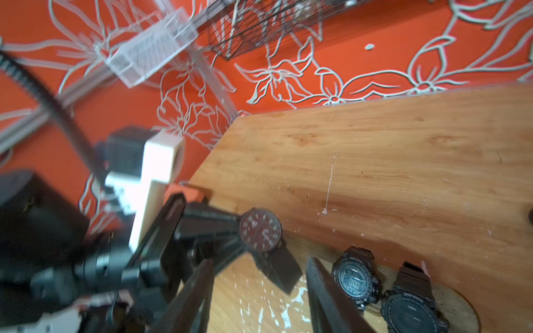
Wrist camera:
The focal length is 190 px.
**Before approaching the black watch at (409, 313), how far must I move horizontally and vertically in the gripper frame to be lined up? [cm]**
15 to the right; 12 down

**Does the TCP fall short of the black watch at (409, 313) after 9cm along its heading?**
No.

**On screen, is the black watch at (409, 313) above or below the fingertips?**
Below.

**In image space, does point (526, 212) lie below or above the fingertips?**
Above.

